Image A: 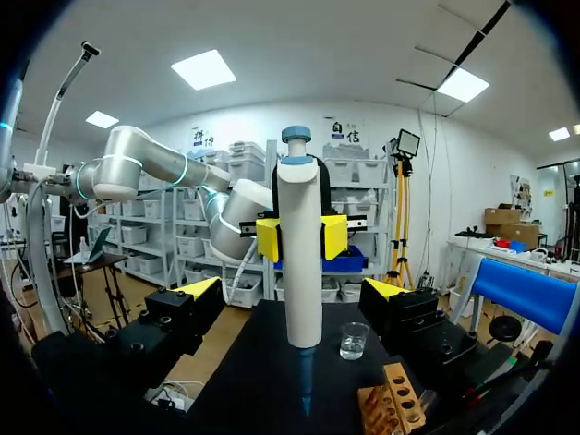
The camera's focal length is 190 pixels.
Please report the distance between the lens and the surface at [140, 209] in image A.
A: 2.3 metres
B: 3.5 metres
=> A
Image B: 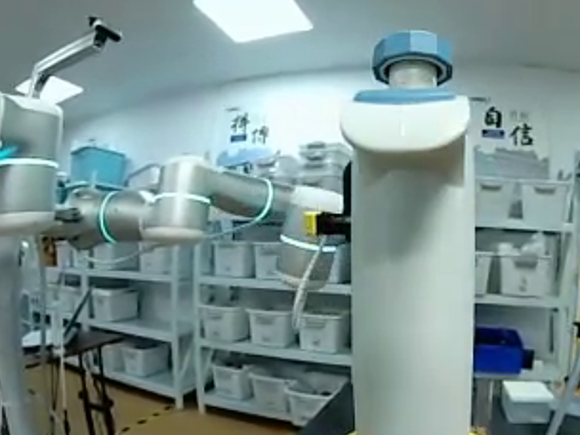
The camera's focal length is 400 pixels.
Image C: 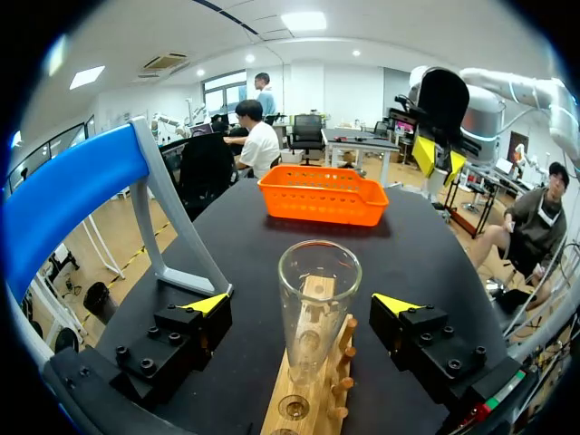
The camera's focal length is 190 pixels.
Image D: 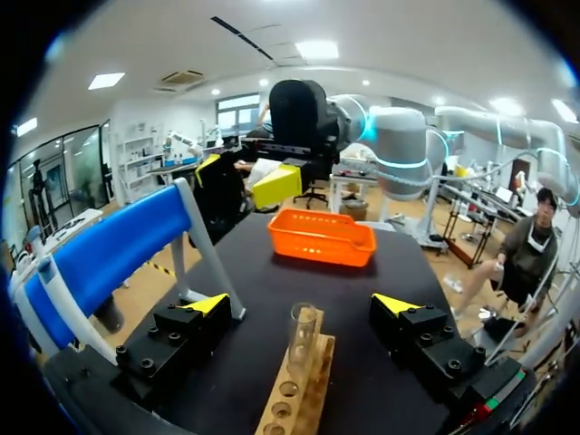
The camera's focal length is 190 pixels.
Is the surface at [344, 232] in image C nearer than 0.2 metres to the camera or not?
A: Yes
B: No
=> B
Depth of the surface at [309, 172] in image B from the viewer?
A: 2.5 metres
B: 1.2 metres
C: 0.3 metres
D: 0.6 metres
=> A
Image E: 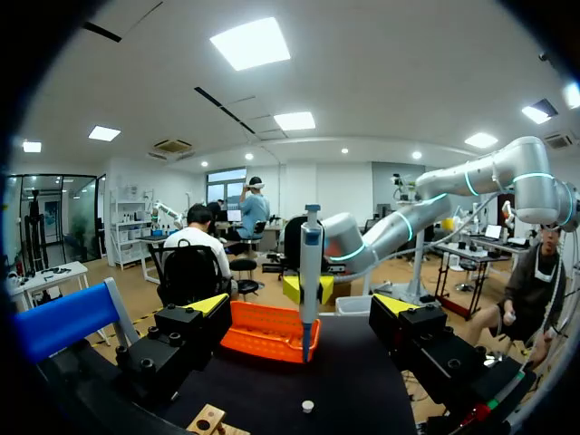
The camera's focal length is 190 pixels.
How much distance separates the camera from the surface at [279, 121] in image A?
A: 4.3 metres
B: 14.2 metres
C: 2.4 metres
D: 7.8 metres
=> C
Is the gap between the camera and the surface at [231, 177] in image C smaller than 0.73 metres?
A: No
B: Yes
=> A
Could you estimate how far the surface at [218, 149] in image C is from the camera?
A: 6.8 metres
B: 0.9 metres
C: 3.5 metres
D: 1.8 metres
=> B
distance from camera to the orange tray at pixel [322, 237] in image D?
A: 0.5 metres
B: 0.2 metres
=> A
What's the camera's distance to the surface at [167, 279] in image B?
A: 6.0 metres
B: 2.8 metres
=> B
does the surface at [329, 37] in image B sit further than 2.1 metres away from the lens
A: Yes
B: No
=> A
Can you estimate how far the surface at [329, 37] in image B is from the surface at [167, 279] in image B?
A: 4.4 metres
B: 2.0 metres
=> B
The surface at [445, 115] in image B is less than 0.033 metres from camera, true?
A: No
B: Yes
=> A
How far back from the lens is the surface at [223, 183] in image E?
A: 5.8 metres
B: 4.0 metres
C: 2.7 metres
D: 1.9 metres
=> A
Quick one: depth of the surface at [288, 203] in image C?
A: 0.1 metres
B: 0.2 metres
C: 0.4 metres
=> C
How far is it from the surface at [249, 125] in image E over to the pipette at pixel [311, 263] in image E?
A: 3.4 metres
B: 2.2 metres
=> A
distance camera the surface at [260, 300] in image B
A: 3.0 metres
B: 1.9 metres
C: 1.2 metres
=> A
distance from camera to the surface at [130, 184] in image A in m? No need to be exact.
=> 0.3 metres
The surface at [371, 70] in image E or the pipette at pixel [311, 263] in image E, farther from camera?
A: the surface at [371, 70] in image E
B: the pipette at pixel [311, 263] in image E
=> A
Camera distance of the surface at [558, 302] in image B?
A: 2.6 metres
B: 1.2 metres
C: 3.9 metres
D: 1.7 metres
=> D
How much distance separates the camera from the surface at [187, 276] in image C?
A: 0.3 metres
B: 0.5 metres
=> A
